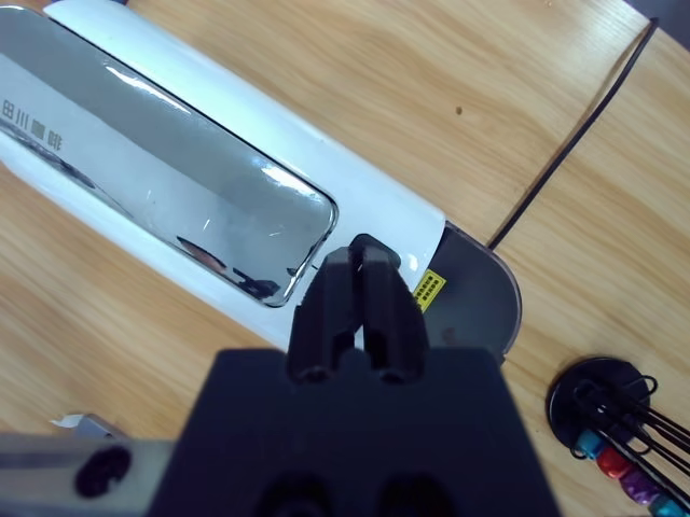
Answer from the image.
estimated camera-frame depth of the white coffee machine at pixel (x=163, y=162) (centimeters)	12.1
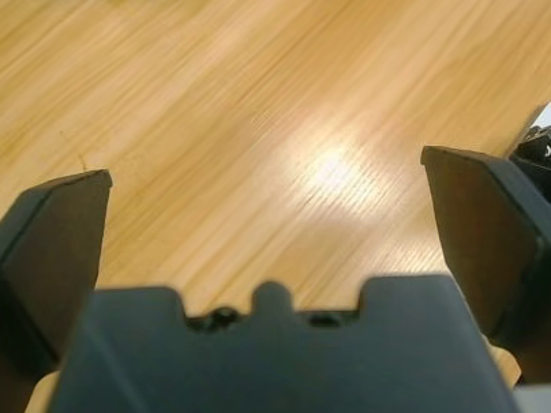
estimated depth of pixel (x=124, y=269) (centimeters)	26.4
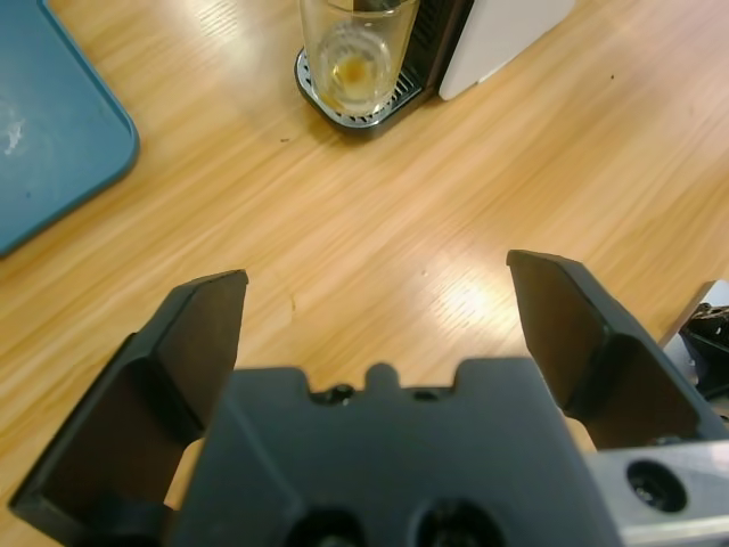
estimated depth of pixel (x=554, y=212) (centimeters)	29.0
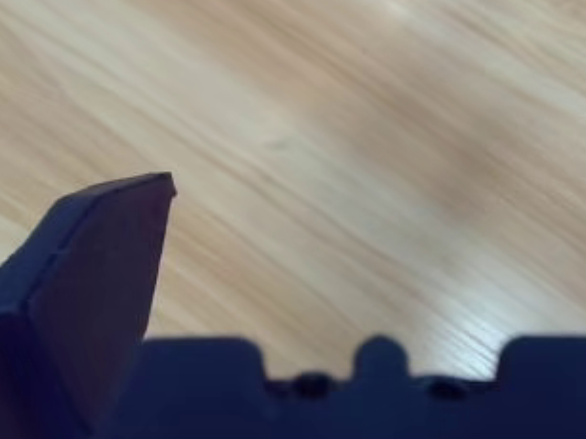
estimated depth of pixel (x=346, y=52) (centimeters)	32.6
